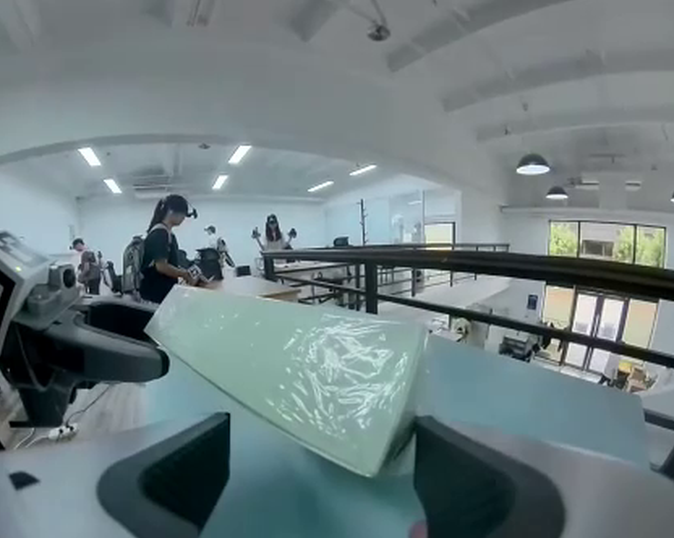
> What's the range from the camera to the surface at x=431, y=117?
~400.0 centimeters
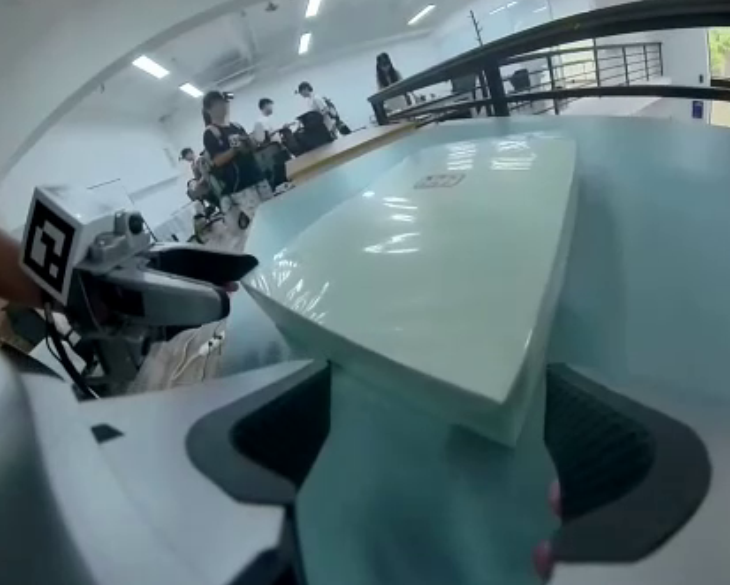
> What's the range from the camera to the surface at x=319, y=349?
~16.0 centimeters
